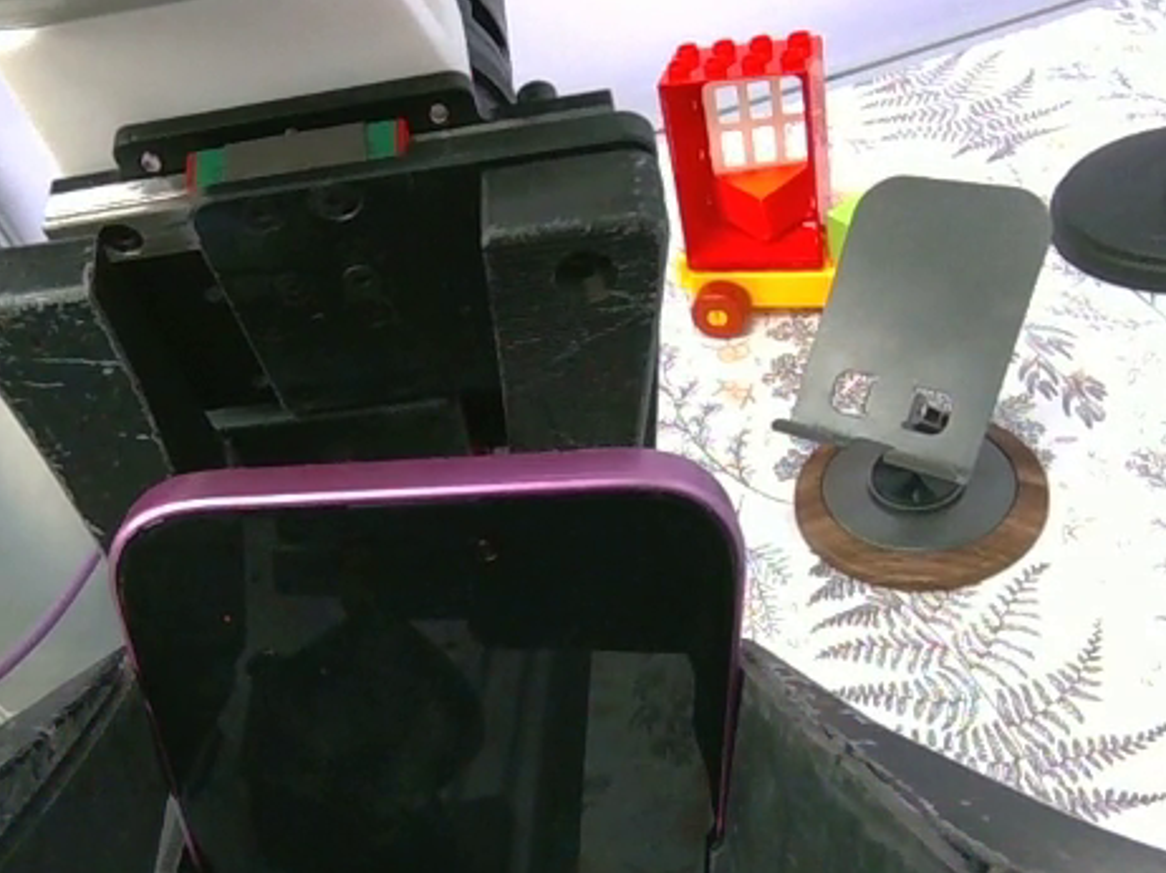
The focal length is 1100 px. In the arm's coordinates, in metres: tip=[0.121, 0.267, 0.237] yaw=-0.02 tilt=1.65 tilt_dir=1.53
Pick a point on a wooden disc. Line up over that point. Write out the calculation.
Wooden disc: at (889, 566)
Going straight down, the gripper lands at: (443, 661)
Error right in the picture: about 0.099 m
Error up in the picture: about 0.187 m
Picture right, in the arm's axes = (cos(yaw), sin(yaw)) = (cos(-0.02), sin(-0.02)) = (1.000, -0.020)
Picture up, in the arm's axes = (-sin(yaw), cos(yaw)) = (0.020, 1.000)
Move = error right * picture right + error up * picture up = 0.099 * (1.000, -0.020) + 0.187 * (0.020, 1.000) = (0.103, 0.185) m
Target = tip + move = (0.121, 0.267) + (0.103, 0.185) = (0.224, 0.452) m
Distance to move = sqrt(0.103^2 + 0.185^2) = 0.212 m
Already lined up (within 0.02 m)? 0.212 >= 0.02, so no
